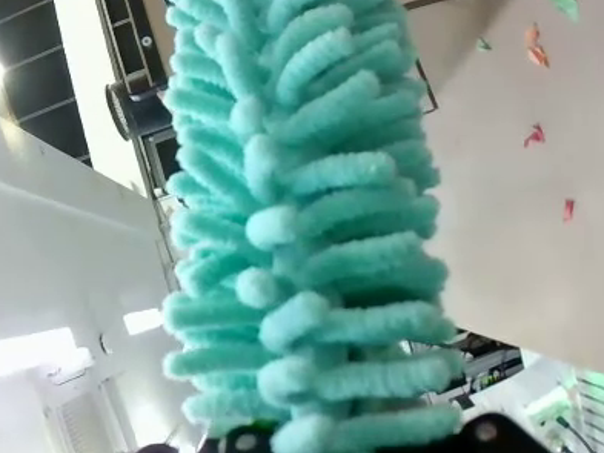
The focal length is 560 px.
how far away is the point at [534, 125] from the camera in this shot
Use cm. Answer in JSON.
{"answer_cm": 53.4}
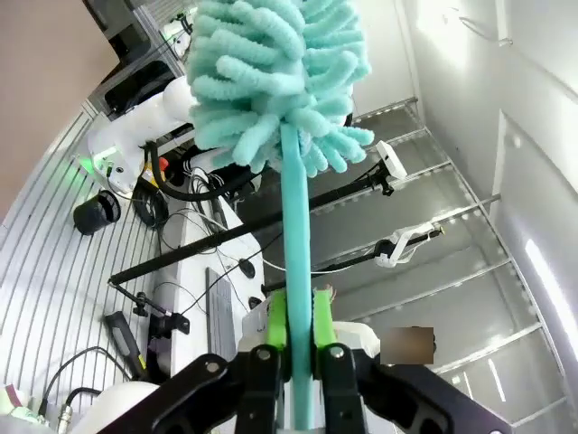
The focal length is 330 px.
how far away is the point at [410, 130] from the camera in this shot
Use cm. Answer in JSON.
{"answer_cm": 369.3}
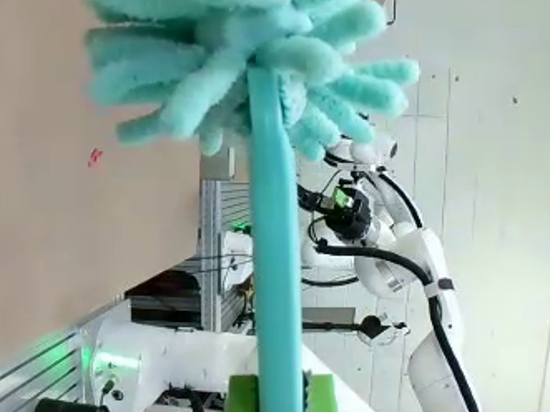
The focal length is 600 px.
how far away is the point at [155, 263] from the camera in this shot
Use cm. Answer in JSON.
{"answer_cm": 96.6}
